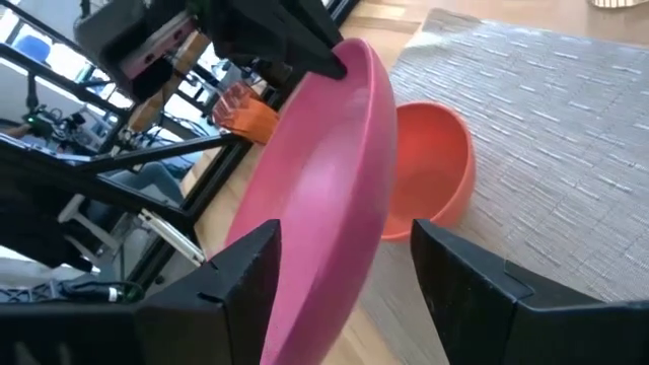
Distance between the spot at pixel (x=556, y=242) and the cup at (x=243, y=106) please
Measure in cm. About 47.2 cm
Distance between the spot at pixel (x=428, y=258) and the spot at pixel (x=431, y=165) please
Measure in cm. About 29.4 cm
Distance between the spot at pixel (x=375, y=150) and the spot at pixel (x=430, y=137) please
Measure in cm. About 27.7 cm
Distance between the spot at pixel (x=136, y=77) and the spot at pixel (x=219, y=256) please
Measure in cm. About 13.0 cm
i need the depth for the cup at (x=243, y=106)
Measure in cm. About 55.9 cm
